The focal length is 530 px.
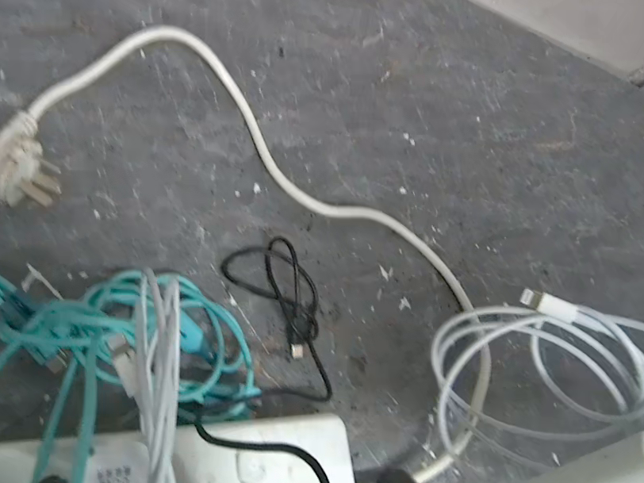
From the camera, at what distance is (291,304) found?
34.2 cm

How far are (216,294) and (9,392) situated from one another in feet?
0.40

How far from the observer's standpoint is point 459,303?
43.6cm

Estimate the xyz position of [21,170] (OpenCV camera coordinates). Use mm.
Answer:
(-152, -34, 244)

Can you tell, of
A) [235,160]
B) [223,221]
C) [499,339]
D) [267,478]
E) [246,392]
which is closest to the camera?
[267,478]

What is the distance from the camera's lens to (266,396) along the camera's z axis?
31.1 cm

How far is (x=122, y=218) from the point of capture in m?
0.29

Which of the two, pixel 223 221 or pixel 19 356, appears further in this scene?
pixel 223 221

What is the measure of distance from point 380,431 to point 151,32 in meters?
0.29

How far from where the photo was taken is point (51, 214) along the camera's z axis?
0.873 ft

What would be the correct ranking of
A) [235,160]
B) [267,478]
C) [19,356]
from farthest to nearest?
1. [235,160]
2. [267,478]
3. [19,356]

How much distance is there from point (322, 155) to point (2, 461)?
28.1 centimetres

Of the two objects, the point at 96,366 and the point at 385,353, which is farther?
the point at 385,353

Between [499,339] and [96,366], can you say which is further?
[499,339]

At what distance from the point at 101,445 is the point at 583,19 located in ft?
2.47

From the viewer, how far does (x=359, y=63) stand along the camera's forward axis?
0.47 meters

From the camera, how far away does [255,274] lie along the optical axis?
33.4cm

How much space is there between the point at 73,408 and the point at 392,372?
0.21 m

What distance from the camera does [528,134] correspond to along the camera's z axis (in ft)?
1.94

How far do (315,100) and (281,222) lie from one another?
11.2 cm

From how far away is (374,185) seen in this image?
0.43m

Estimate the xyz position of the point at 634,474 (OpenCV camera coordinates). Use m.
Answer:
(0.100, 0.071, 0.204)

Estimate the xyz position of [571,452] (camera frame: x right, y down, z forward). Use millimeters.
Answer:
(180, 146, 452)
